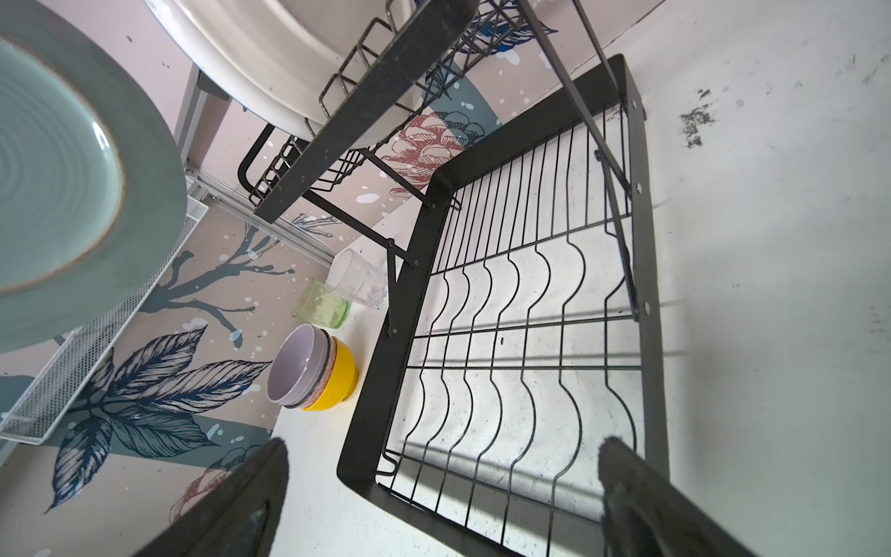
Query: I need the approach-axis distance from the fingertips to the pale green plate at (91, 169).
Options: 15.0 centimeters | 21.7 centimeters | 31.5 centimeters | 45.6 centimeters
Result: 15.0 centimeters
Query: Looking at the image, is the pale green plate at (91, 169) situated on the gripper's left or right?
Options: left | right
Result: left
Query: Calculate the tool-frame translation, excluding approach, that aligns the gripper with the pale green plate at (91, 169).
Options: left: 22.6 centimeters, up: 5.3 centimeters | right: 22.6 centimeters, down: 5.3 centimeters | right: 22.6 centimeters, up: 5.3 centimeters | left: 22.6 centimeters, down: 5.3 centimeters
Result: left: 22.6 centimeters, up: 5.3 centimeters
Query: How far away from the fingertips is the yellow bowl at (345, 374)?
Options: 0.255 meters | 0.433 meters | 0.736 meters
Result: 0.433 meters
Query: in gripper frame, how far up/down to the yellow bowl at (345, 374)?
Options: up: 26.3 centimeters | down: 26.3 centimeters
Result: down: 26.3 centimeters
